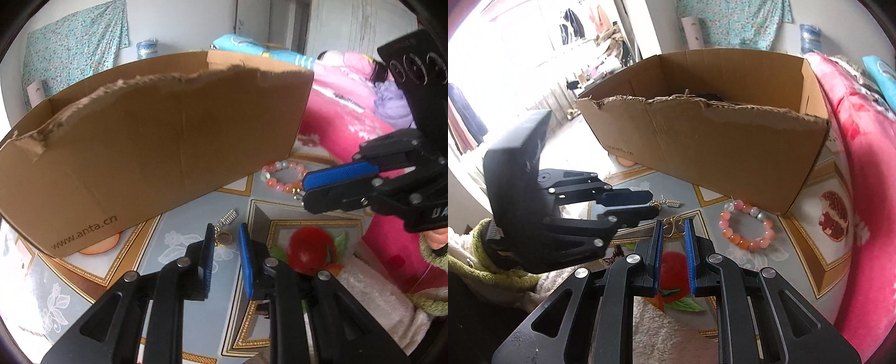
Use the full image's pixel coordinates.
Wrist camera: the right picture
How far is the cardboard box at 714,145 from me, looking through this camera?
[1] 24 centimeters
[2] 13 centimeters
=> 2
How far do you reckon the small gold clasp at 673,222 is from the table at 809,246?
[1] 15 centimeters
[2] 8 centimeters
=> 1
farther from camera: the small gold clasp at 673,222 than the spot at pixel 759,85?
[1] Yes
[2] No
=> 2
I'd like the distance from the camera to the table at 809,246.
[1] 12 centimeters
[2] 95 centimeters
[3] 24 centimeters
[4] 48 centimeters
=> 1
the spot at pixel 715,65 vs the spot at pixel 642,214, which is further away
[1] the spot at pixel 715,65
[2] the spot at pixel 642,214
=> 1
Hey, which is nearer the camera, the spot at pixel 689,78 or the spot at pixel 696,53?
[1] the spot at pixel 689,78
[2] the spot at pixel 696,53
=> 2
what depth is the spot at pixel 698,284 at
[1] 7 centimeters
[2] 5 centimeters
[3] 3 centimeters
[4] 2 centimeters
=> 1
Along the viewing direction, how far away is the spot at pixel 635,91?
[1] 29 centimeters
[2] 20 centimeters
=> 1
